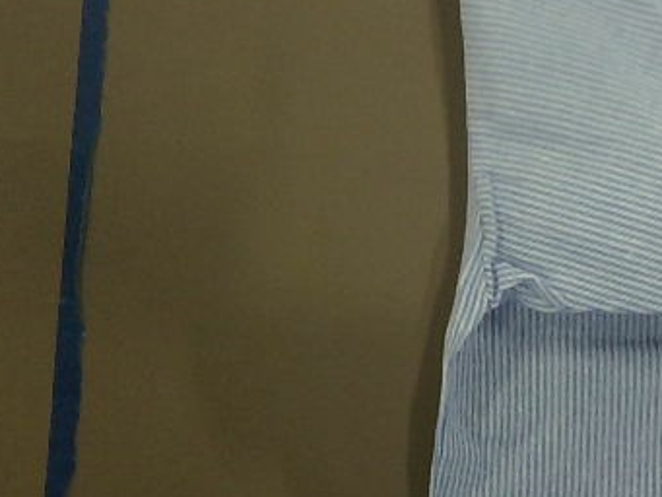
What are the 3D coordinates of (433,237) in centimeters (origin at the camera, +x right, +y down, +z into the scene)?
(3.6, -0.4, 31.3)

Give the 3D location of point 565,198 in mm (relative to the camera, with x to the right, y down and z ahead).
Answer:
(80, -17, 300)

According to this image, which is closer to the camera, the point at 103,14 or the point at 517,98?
the point at 517,98

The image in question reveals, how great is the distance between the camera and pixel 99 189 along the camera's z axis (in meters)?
0.326

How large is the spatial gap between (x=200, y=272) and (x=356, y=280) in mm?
54

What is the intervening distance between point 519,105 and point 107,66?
0.146 m

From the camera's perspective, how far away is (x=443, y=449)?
0.303m

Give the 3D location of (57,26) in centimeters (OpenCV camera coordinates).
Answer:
(-9.6, -7.9, 33.0)

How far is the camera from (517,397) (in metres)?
0.304

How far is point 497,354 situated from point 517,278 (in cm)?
2.7

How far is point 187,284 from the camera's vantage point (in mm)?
320

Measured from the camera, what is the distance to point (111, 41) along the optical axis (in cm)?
32.8

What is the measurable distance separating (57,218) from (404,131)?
4.93 inches

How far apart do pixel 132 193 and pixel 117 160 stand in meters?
0.013

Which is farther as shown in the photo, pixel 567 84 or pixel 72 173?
pixel 72 173

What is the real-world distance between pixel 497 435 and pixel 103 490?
0.135 meters

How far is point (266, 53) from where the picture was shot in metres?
0.323

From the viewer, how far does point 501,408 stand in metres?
0.304

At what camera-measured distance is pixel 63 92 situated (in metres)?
0.329

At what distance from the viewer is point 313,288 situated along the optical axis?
1.035 ft

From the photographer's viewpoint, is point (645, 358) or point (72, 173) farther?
point (72, 173)
